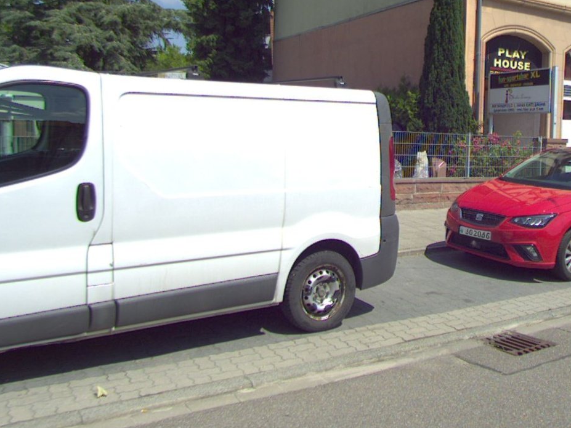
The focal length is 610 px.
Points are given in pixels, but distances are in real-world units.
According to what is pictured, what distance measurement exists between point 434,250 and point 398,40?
11173 mm

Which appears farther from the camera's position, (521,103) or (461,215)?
(521,103)

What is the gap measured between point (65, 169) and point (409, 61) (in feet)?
48.3

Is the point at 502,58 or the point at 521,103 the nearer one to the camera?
the point at 521,103

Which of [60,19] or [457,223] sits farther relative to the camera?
[60,19]

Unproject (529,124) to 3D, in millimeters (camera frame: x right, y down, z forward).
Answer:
(7298, -2539, 17368)

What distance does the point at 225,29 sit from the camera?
2543cm

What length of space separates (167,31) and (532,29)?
6071cm

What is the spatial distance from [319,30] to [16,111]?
61.1ft

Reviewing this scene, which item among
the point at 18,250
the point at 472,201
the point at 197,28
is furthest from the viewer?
the point at 197,28

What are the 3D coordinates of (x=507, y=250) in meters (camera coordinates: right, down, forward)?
(2.53, 0.41, 6.75)

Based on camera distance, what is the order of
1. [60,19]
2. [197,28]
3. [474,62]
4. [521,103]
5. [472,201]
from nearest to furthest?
[472,201] < [521,103] < [474,62] < [197,28] < [60,19]

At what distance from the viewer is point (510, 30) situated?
51.1 feet

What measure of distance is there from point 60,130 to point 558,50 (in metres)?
16.1

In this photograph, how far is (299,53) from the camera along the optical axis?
2362cm

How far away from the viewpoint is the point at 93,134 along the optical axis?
156 inches

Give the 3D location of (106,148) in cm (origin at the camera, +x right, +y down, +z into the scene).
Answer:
(-112, -41, 408)

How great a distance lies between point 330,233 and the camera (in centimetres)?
496

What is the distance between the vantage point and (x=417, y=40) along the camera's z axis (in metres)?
16.8

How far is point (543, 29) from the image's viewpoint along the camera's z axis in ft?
52.7

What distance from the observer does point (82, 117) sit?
3971 mm

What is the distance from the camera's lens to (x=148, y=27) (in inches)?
2321

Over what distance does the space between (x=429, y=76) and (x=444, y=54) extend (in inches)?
25.1
